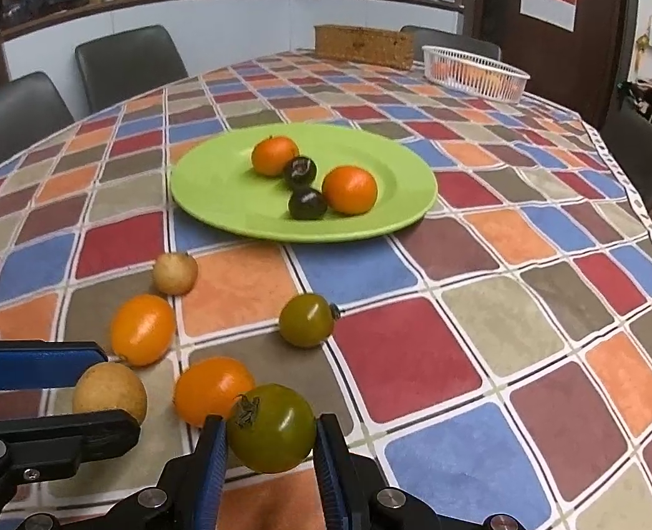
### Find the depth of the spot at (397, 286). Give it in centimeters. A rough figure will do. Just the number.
23

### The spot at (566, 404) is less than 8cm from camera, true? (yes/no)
No.

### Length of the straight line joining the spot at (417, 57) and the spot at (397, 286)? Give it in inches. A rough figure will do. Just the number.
47

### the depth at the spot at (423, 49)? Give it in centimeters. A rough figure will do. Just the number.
79

